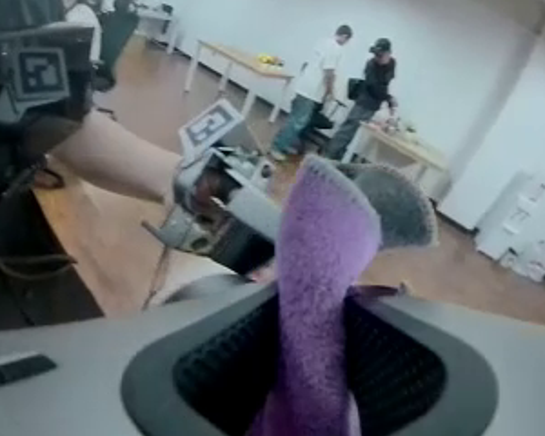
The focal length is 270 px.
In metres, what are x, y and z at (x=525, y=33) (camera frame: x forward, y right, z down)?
(1.857, 2.958, -1.984)

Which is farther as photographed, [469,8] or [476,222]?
[476,222]

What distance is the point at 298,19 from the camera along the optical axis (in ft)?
10.792

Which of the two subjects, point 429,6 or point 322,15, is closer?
point 429,6

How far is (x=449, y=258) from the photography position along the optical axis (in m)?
2.569

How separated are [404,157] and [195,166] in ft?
12.268

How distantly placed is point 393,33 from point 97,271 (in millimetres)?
3834

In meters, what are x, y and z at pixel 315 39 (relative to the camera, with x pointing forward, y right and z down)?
(3.296, 0.568, -2.536)

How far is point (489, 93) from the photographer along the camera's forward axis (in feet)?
7.942

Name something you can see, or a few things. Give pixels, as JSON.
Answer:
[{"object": "purple cloth", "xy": [311, 362]}]

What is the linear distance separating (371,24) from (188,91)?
2.770m

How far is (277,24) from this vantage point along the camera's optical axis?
350.1 cm

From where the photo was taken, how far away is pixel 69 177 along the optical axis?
67.12 inches

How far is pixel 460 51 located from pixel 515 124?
1.118 metres

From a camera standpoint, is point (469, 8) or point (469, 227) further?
point (469, 227)

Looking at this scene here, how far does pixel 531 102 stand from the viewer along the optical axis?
205.8cm

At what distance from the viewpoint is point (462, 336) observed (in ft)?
0.226

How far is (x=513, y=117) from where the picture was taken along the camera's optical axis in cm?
224.0
